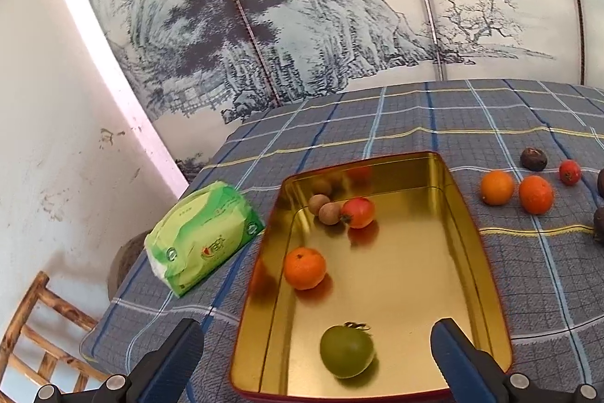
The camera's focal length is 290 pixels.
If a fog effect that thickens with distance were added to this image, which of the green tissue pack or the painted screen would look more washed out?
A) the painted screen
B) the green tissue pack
A
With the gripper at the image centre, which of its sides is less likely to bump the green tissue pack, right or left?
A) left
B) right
B
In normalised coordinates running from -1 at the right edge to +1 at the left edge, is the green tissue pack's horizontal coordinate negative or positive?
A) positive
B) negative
A
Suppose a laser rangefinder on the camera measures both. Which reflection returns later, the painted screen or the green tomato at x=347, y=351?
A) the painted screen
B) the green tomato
A
